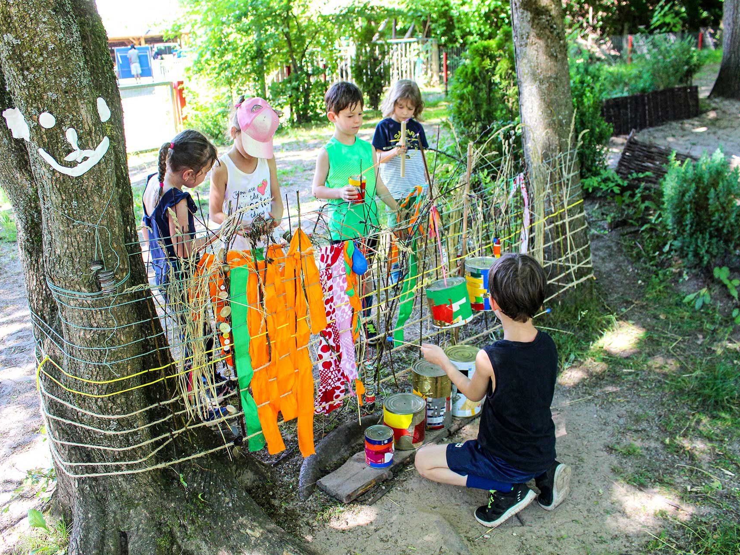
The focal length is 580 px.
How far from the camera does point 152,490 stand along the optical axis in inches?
96.5

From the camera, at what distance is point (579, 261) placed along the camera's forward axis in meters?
4.49

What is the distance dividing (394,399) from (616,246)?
320 centimetres

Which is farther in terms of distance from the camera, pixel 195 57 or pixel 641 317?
pixel 195 57

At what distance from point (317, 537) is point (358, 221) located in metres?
1.83

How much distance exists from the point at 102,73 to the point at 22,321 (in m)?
3.36

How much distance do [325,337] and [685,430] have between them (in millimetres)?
2090

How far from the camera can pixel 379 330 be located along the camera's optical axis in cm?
318

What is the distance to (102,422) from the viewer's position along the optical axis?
7.73 ft

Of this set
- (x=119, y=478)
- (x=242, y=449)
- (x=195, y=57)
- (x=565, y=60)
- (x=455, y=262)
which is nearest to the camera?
(x=119, y=478)

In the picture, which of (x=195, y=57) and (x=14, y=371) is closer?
(x=14, y=371)

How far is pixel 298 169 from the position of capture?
8777 millimetres

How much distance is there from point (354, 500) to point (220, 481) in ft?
2.08

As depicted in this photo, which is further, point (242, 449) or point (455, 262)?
point (455, 262)

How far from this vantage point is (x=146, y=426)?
241 centimetres

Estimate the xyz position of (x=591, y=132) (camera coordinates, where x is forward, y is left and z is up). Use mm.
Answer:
(5917, -2241, 1469)

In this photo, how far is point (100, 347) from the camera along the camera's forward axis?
229cm

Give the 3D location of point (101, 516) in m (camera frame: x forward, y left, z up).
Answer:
(2.42, 1.12, -1.00)

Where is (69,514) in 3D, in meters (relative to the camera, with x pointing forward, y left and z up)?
(2.65, 1.37, -1.08)

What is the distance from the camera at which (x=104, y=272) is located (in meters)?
2.21

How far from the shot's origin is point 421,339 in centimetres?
347

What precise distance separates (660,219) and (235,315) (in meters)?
4.13

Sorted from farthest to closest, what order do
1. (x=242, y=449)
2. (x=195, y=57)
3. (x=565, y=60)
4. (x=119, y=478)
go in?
(x=195, y=57) → (x=565, y=60) → (x=242, y=449) → (x=119, y=478)
